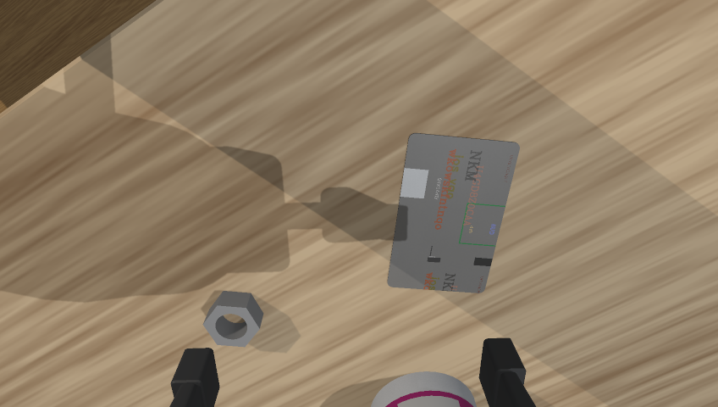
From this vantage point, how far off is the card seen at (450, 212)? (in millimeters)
Maybe 239 millimeters.

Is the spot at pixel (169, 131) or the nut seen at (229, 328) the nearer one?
I'd say the spot at pixel (169, 131).

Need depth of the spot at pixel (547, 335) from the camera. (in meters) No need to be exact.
About 0.27 meters from the camera.

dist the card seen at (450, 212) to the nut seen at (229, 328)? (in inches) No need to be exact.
5 inches or so.

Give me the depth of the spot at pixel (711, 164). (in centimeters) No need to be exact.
The spot at pixel (711, 164) sits about 23 centimeters away.

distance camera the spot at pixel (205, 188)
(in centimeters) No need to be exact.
Around 23 centimeters.

